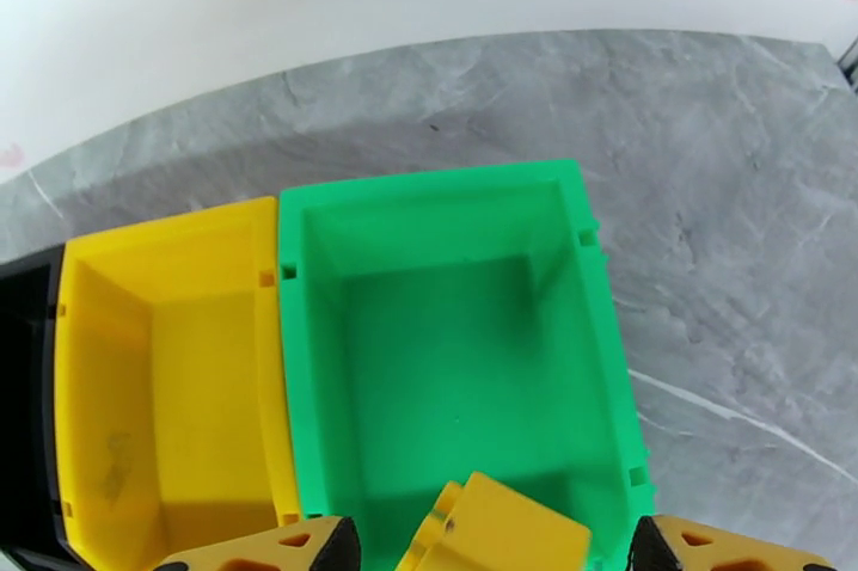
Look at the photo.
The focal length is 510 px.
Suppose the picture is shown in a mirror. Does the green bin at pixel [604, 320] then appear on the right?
no
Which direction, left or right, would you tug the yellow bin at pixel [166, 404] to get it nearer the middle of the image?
right
